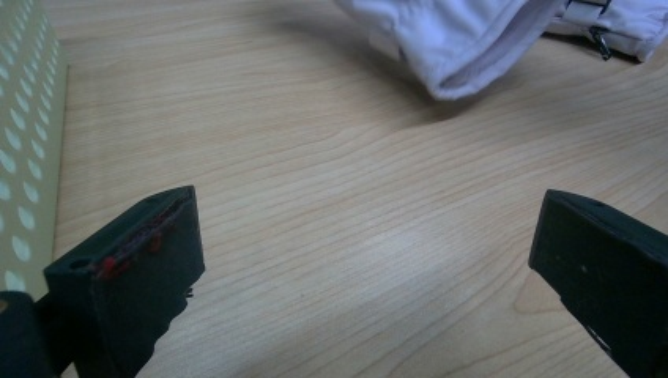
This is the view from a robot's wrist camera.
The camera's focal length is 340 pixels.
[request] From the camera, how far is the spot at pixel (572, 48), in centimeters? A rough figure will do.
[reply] ~31cm
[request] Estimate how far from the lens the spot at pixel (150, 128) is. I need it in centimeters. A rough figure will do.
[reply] ~21cm
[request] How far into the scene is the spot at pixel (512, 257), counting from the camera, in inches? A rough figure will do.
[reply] ~6in
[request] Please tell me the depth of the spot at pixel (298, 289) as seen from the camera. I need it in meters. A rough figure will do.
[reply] ~0.13m
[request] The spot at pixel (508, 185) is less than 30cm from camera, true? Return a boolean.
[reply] true
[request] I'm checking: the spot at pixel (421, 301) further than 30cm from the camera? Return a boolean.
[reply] false
